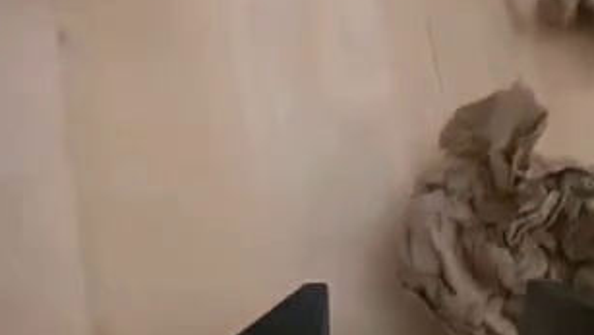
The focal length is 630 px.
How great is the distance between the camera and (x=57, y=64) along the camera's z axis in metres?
0.170

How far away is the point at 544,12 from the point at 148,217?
14.1cm

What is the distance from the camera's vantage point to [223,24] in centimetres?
18.1

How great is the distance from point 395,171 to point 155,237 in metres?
0.067

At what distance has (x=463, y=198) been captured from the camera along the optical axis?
156mm

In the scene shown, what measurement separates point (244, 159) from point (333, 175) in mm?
25

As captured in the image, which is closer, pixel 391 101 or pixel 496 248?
pixel 496 248

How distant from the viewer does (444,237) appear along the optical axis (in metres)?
0.153

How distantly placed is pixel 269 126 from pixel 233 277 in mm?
42

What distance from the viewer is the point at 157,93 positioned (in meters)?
0.172

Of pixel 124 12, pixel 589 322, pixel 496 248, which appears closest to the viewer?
pixel 589 322

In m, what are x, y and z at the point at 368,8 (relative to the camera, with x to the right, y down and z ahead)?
(0.022, -0.048, 0.190)

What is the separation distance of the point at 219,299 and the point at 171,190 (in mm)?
30

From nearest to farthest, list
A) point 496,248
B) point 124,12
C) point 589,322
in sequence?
point 589,322 → point 496,248 → point 124,12

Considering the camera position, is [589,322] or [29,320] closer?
[589,322]

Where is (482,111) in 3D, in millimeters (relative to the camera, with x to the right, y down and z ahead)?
(48, -14, 159)

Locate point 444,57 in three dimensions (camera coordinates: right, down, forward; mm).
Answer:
(46, -34, 190)

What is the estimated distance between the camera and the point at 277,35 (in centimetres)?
18.3

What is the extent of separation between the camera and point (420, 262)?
0.503ft

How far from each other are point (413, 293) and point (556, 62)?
0.304 ft

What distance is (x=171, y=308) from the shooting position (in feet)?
0.514

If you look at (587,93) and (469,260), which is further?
(587,93)

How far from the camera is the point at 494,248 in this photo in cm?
14.9
